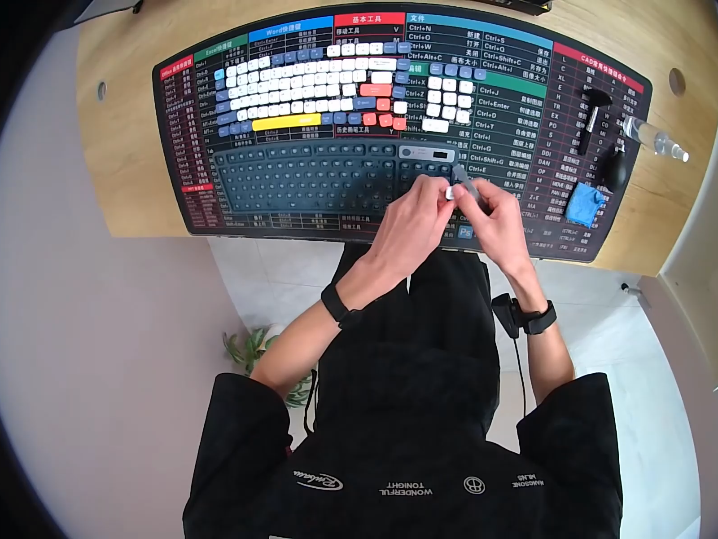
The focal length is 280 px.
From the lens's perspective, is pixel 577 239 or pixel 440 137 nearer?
pixel 440 137

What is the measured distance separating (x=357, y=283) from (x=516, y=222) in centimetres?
20.6

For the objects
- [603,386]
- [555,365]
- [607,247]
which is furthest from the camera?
[607,247]

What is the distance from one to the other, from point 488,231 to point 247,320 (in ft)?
7.33

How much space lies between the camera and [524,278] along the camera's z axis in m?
0.29

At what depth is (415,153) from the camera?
0.35m

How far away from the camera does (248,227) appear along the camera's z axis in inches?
20.37

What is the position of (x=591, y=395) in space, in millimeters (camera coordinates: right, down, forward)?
(290, 162, 229)

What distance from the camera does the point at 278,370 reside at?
338 mm

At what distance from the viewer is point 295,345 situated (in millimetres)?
342

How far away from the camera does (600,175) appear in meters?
0.30

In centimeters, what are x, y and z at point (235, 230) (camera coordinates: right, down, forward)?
(-26.0, -8.2, 53.2)

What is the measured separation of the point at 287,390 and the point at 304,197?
0.989ft

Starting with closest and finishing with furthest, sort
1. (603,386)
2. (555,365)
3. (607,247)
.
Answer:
(603,386) → (555,365) → (607,247)

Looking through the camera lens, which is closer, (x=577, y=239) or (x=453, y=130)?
(x=453, y=130)

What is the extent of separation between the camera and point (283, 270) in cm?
170.6

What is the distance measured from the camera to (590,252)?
1.315 feet

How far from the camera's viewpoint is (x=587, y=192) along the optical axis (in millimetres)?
327

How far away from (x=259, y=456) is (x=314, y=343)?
162 millimetres

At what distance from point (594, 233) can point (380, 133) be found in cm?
43.0

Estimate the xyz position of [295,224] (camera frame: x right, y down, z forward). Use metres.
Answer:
(-0.118, -0.083, 0.497)

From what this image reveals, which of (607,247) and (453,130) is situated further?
(607,247)

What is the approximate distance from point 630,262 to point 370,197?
0.60m
